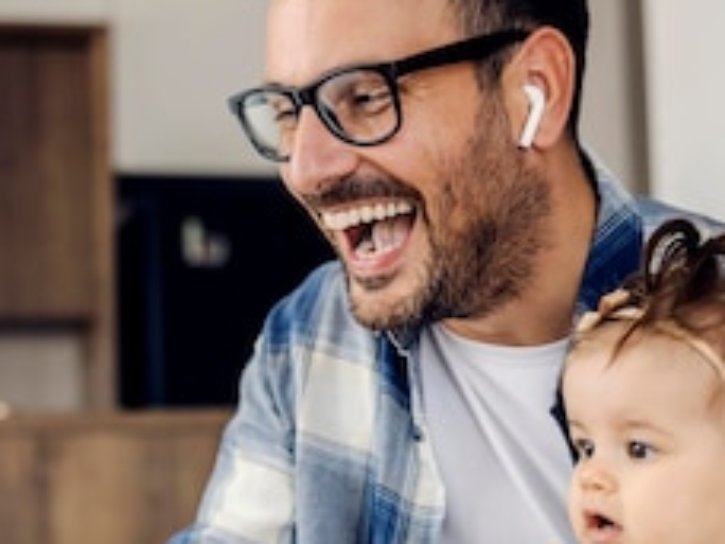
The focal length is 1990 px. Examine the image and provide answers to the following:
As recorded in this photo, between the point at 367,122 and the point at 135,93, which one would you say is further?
the point at 135,93

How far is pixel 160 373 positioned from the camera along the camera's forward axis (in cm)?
583

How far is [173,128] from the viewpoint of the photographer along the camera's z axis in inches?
236

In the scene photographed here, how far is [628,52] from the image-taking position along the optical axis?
20.9ft

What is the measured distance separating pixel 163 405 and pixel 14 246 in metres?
0.65

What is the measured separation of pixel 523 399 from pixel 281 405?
195mm

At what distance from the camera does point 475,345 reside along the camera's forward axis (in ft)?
5.33

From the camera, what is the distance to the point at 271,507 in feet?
5.21

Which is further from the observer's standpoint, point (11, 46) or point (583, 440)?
point (11, 46)

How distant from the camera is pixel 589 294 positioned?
1573mm

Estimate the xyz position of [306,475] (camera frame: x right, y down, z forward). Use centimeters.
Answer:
(-4, 16, 157)

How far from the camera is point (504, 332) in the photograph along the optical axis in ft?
5.31

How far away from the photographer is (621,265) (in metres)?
1.57

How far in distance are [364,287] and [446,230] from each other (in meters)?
0.08

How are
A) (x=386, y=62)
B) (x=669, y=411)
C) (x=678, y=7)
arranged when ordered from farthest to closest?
(x=678, y=7) → (x=386, y=62) → (x=669, y=411)

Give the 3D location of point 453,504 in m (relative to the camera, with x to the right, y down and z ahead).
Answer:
(0.07, 0.18, 1.58)

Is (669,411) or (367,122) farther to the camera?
(367,122)

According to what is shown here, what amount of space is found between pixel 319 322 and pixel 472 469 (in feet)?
0.58

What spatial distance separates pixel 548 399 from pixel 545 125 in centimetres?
22

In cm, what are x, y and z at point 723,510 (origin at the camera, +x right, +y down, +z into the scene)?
(22, 15, 123)

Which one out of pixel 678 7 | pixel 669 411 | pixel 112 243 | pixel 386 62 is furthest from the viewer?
pixel 112 243

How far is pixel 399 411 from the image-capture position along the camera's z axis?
1.56 meters

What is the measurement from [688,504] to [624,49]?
524 cm
